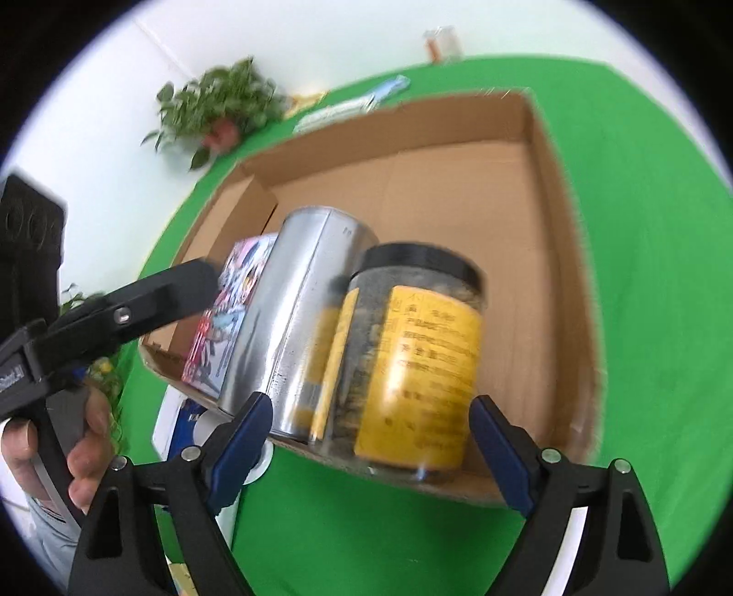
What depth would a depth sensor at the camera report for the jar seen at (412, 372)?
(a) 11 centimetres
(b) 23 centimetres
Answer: (a)
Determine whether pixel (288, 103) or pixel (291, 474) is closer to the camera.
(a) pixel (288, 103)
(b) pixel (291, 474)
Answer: (b)
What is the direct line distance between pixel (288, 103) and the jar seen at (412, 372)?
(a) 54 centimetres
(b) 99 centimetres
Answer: (b)
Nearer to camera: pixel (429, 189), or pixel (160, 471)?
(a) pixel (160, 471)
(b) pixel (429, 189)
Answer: (a)
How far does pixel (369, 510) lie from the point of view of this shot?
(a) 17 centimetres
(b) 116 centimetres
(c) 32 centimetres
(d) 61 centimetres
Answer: (a)
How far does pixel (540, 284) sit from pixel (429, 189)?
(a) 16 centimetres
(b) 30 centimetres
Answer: (a)
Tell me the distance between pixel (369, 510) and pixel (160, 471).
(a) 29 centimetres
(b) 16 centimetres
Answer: (b)
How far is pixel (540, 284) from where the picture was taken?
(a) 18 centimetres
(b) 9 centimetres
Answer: (a)
